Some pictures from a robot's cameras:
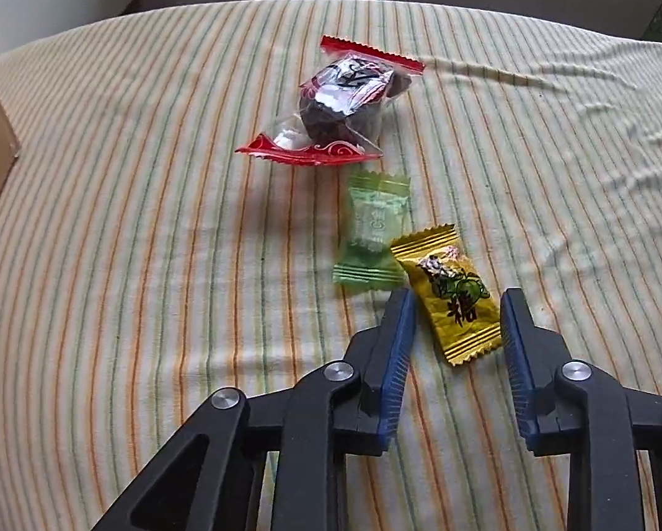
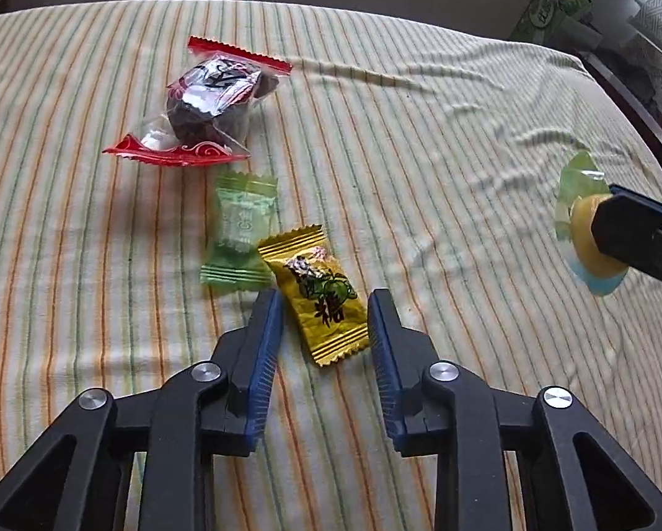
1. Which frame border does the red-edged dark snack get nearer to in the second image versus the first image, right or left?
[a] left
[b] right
a
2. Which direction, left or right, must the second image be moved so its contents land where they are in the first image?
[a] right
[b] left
a
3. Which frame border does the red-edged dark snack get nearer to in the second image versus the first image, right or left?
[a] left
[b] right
a
